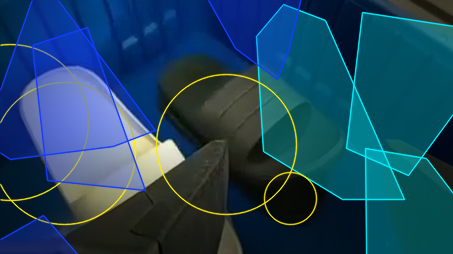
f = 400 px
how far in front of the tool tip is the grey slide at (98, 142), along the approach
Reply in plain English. 21.5 cm.
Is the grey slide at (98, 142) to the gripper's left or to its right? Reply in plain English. From what I can see, left.
